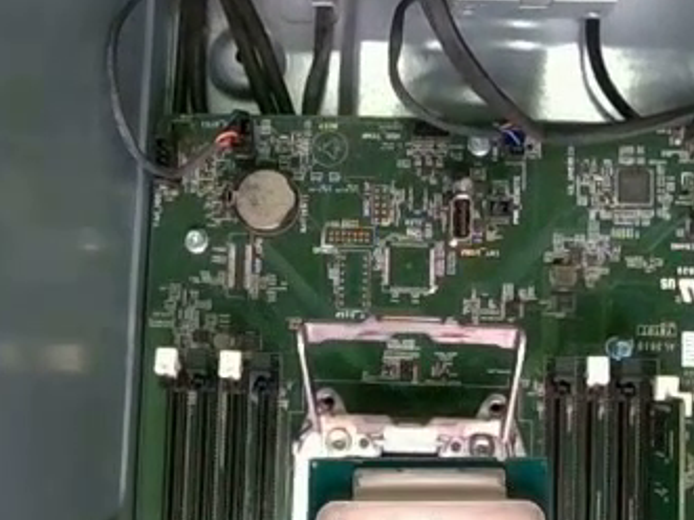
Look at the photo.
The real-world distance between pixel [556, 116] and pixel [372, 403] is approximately 12 cm.
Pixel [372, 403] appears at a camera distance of 27 cm.
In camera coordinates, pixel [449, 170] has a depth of 28 cm.
